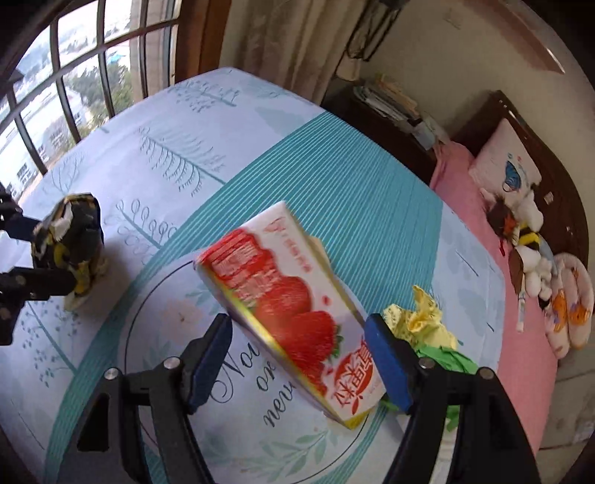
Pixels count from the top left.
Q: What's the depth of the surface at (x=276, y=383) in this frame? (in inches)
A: That's 5.7 in.
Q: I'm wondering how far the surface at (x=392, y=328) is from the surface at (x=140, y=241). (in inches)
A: ~8.3 in
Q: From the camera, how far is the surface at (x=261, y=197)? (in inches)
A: It's about 7.9 in away.
